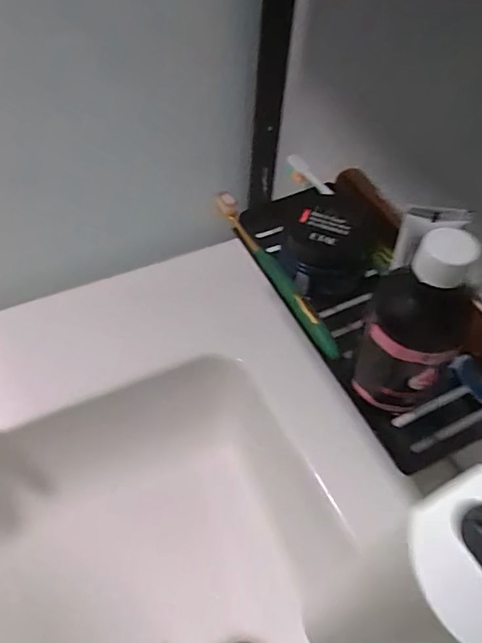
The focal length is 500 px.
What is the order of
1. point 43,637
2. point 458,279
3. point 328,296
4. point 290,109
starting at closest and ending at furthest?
point 458,279 < point 328,296 < point 43,637 < point 290,109

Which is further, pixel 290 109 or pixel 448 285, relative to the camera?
pixel 290 109

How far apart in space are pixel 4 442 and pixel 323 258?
13.80 inches

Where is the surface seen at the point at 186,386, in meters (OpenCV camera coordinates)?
(-0.056, 0.068, 0.524)

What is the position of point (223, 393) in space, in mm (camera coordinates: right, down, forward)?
(-18, 74, 521)

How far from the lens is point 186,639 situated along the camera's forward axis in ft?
1.617

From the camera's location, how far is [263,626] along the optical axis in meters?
0.490

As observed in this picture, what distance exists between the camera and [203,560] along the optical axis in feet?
1.712

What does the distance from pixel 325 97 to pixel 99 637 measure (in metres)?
0.576

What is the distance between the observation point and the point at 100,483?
530 mm

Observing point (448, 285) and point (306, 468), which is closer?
point (448, 285)

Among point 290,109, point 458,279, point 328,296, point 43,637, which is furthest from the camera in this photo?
point 290,109

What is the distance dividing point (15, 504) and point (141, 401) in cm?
15.5

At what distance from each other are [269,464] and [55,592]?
0.797 ft

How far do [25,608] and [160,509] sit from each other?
0.149 m

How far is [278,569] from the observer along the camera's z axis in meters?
0.509

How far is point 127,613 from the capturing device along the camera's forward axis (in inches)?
19.62

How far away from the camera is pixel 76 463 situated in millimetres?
525

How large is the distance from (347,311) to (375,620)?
299mm

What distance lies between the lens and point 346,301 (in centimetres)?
38.7

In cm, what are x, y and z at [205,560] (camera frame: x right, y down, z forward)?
(-3.7, 24.7, 52.2)

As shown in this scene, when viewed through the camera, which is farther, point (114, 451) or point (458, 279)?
point (114, 451)

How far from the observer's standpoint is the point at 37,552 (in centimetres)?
49.8
